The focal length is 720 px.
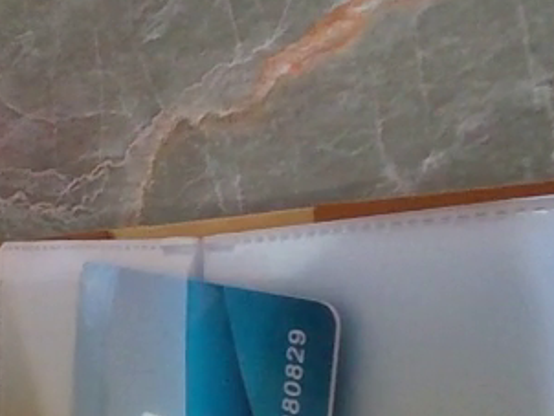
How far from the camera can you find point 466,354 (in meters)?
0.084

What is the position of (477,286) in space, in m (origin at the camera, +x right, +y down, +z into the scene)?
(0.024, 0.009, 0.084)

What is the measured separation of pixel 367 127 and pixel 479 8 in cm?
2.0

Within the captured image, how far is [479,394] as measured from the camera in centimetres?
8.3

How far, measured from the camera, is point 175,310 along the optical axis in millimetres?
107

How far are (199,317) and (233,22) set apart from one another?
47 millimetres

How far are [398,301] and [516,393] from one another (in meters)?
0.018

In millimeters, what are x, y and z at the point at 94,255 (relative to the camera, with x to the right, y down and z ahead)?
(-31, 8, 121)

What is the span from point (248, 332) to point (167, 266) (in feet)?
0.061

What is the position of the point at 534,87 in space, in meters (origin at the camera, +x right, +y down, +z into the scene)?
(0.030, -0.014, 0.087)

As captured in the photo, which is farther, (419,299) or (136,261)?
(136,261)

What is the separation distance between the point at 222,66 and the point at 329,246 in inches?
1.52

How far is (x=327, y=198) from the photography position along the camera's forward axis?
0.104 metres

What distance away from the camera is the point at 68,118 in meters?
0.141

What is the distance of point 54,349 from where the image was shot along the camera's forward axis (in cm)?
12.7

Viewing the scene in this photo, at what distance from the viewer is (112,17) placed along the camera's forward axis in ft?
0.439

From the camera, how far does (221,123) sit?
0.383 feet

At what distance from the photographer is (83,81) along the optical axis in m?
0.139

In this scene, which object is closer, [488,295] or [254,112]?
[488,295]

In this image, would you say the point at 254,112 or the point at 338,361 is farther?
the point at 254,112
